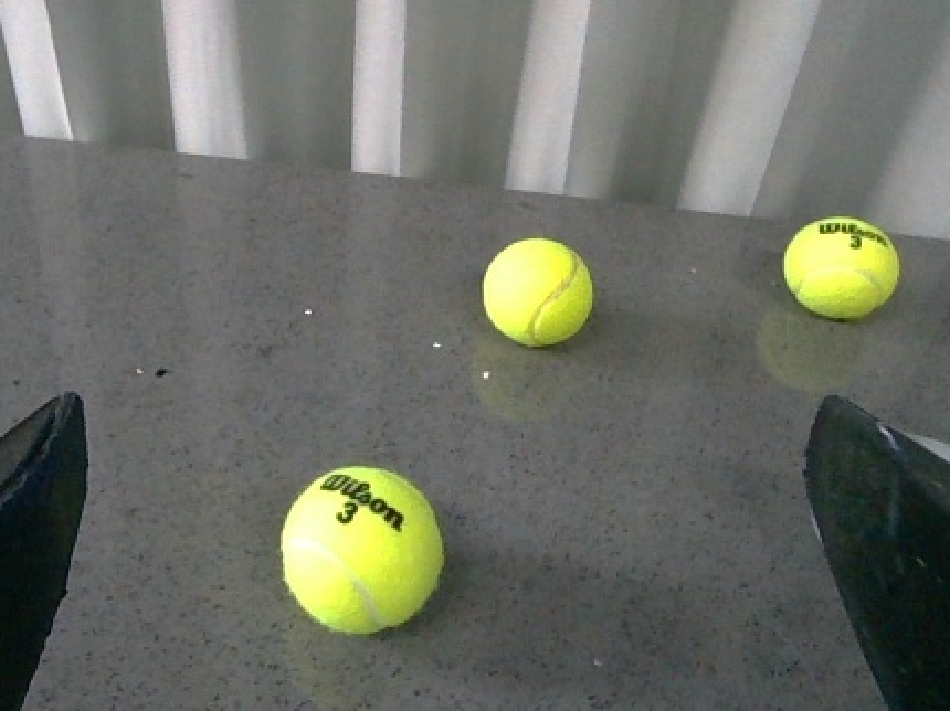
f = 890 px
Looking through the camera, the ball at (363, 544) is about 351 mm away.
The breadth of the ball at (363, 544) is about 67 mm.
